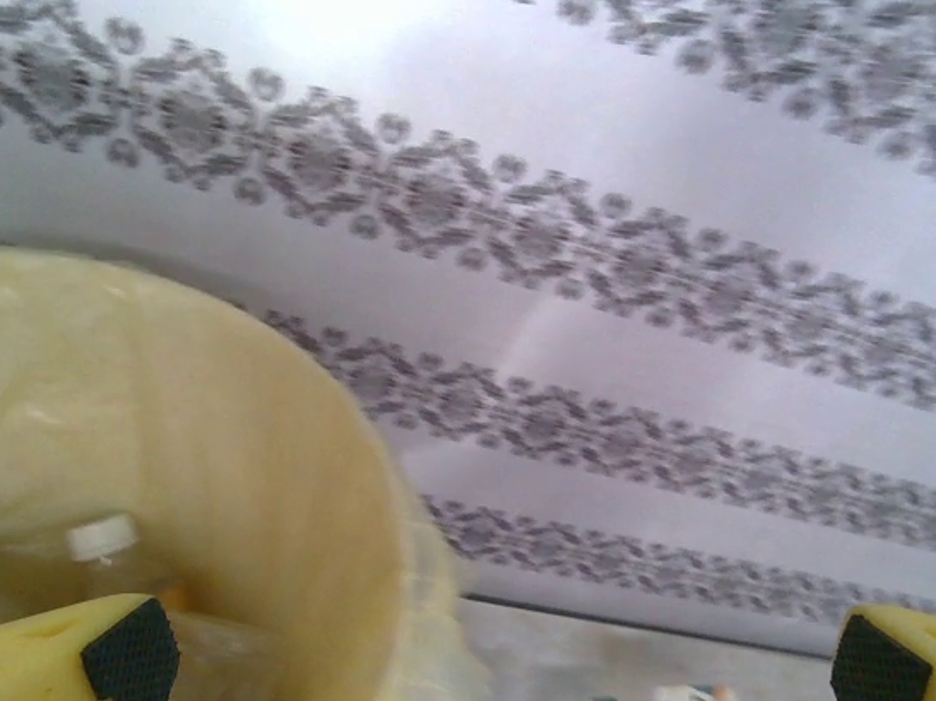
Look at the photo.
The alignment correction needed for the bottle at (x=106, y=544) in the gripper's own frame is 21.1cm to the left and 16.0cm down.
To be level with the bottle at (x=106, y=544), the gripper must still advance 21.4cm.
